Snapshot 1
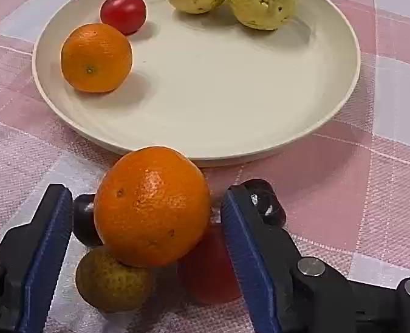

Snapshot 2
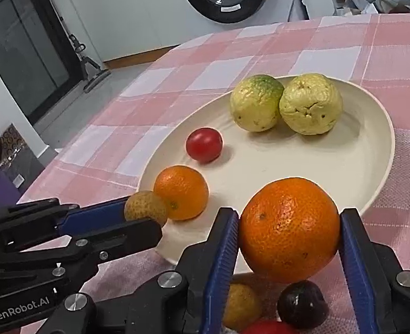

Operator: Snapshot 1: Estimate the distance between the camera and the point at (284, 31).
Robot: 25.0 cm
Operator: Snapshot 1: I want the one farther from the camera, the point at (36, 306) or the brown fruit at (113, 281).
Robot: the brown fruit at (113, 281)
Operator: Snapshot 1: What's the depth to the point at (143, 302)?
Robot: 13.6 cm
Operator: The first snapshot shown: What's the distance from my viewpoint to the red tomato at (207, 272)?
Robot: 12.8 cm
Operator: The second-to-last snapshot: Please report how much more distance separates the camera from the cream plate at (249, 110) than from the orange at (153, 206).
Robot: 9.2 cm
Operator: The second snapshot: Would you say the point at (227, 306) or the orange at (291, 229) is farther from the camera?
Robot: the point at (227, 306)
